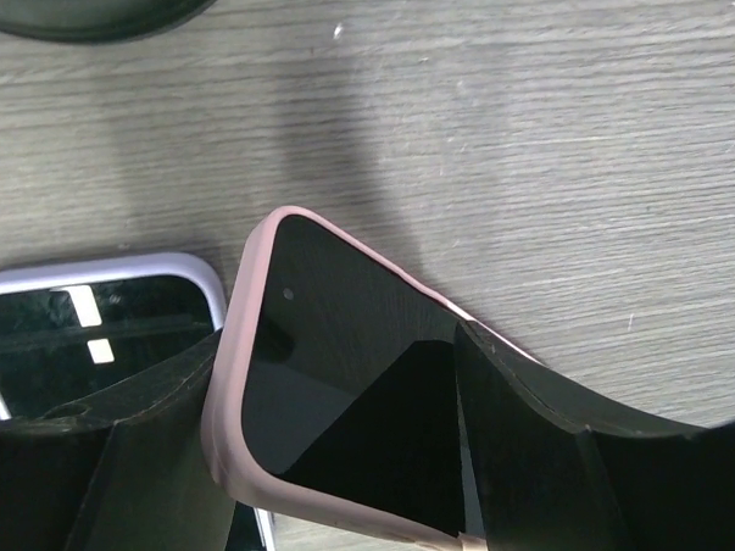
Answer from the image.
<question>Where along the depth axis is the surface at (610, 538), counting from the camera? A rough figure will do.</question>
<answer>0.06 m</answer>
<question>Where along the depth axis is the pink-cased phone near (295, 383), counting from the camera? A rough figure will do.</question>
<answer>0.11 m</answer>
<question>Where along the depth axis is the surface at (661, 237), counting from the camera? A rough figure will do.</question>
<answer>0.18 m</answer>
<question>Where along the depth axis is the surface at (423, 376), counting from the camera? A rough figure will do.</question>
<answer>0.14 m</answer>
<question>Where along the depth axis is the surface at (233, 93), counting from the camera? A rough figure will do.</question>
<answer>0.13 m</answer>
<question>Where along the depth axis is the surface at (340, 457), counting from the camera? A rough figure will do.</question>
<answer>0.10 m</answer>
